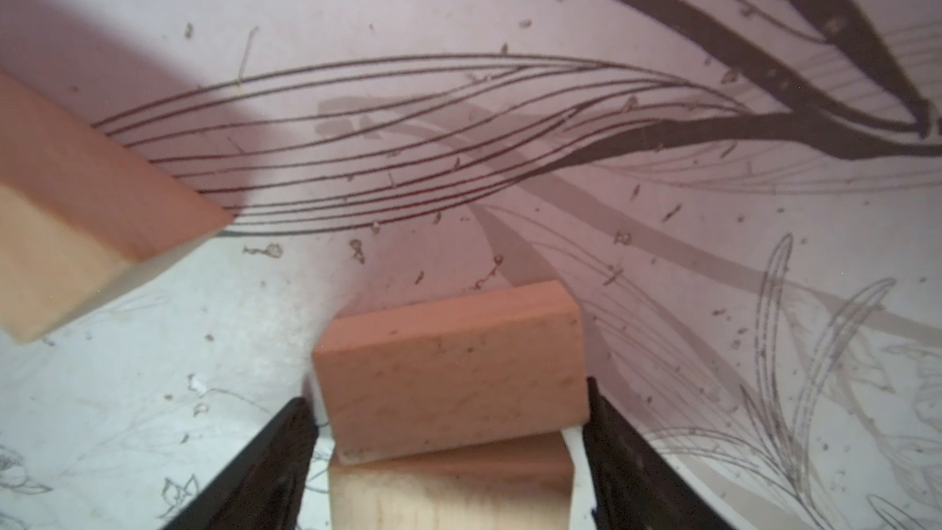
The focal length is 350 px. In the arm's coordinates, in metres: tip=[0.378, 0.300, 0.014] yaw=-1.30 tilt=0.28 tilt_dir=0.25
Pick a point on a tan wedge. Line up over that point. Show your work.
Tan wedge: at (44, 213)
Where the gripper would land: (450, 418)
Offset right in the picture ≈ -0.064 m
Offset up in the picture ≈ 0.057 m
Picture right, in the arm's axes = (cos(yaw), sin(yaw)) = (cos(-1.30), sin(-1.30)) = (0.267, -0.964)
Picture up, in the arm's axes = (-sin(yaw), cos(yaw)) = (0.964, 0.267)
Move = offset right · picture right + offset up · picture up = -0.064 · (0.267, -0.964) + 0.057 · (0.964, 0.267) = (0.038, 0.077) m
Goal = tip + move = (0.378, 0.300) + (0.038, 0.077) = (0.416, 0.377) m
Length of the move = √(0.038² + 0.077²) = 0.086 m
Lined up before moving (within 0.02 m)? 0.086 ≥ 0.02, so no
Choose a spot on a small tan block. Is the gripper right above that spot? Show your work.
Small tan block: at (449, 371)
Where the gripper would land: (450, 418)
Offset right in the picture ≈ 0.000 m
Offset up in the picture ≈ 0.021 m
Picture right, in the arm's axes = (cos(yaw), sin(yaw)) = (cos(-1.30), sin(-1.30)) = (0.267, -0.964)
Picture up, in the arm's axes = (-sin(yaw), cos(yaw)) = (0.964, 0.267)
Move = offset right · picture right + offset up · picture up = 0.000 · (0.267, -0.964) + 0.021 · (0.964, 0.267) = (0.020, 0.006) m
Goal = tip + move = (0.378, 0.300) + (0.020, 0.006) = (0.398, 0.306) m
Length of the move = √(0.020² + 0.006²) = 0.021 m
Lined up (within 0.02 m)? 0.021 ≥ 0.02, so no
